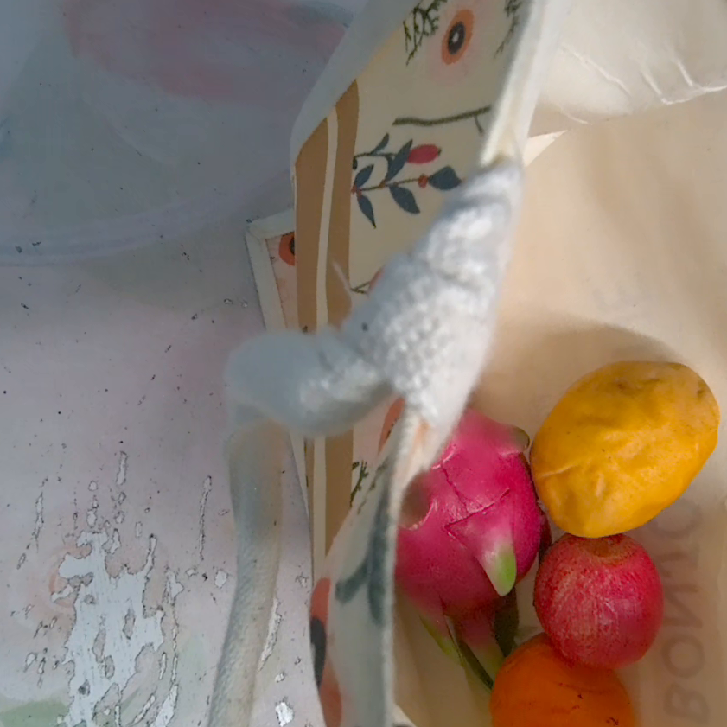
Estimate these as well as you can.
> Ignore everything else; how wide is the red apple at (600,602) in centimetres? Round it.
6
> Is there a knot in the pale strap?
Yes, there is
> how far is the orange at (561,714) from the yellow fruit at (624,444) in real life
(Unit: centimetres) Round it.
11
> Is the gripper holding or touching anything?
No, nothing that can be seen
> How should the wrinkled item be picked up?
Grip it gently around its sides, since its skin may be soft and could dent.
